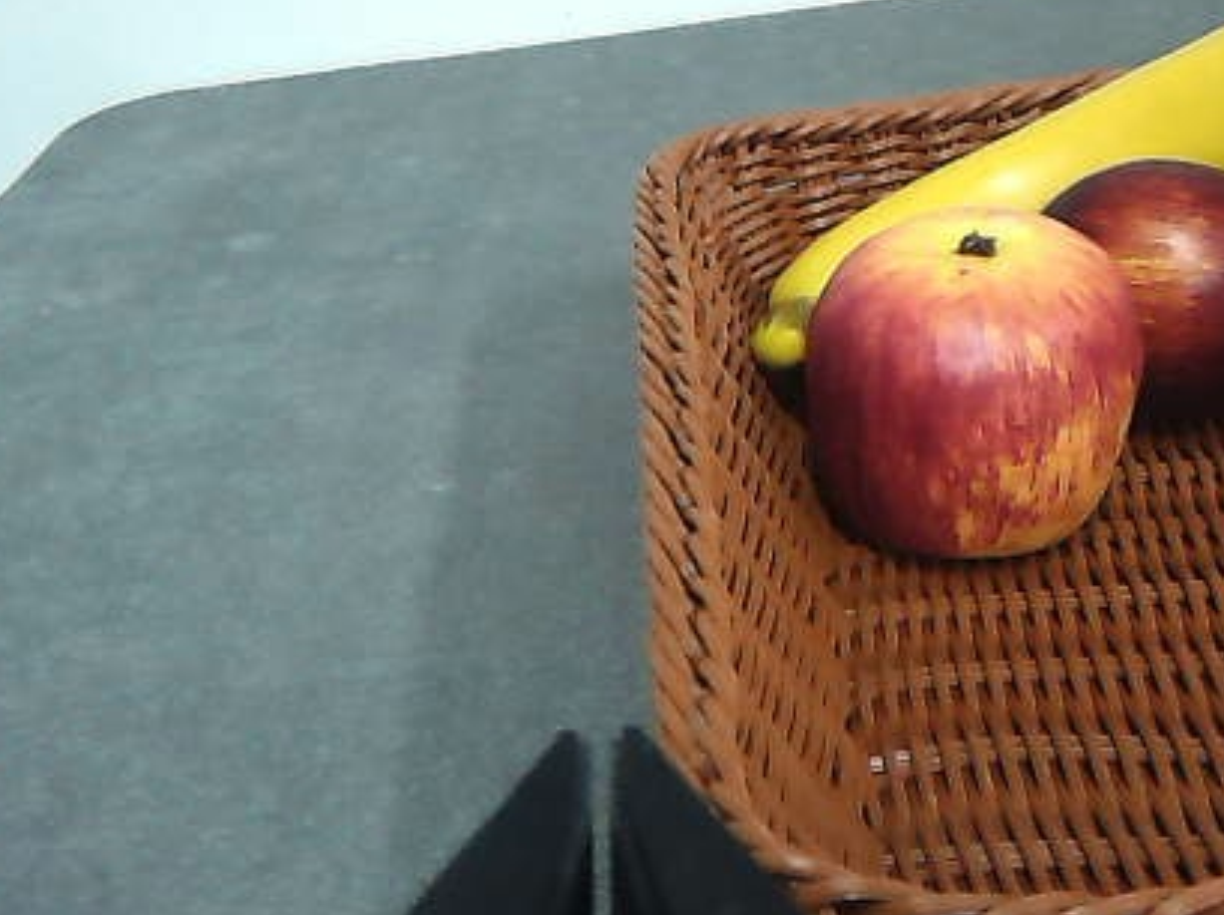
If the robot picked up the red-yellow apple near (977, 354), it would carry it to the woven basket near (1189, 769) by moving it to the right in the frame.
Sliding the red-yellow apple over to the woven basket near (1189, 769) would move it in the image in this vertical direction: down.
